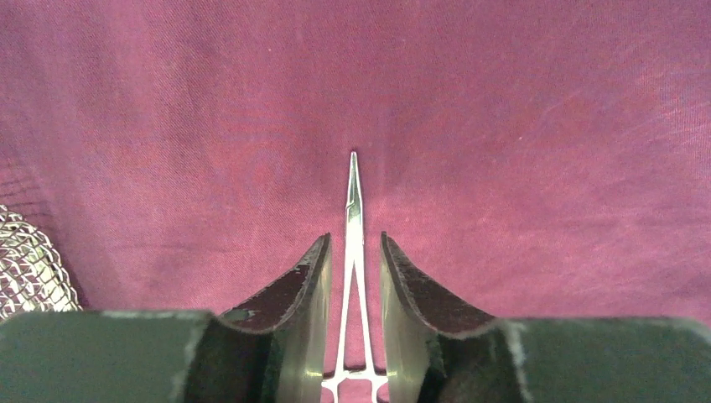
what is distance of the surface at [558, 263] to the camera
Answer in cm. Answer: 18.1
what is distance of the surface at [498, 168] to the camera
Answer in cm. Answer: 15.7
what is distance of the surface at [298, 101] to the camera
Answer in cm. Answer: 14.0
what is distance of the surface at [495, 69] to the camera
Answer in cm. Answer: 14.0
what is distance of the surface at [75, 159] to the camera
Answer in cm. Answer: 14.3
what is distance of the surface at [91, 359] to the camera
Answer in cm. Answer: 3.1
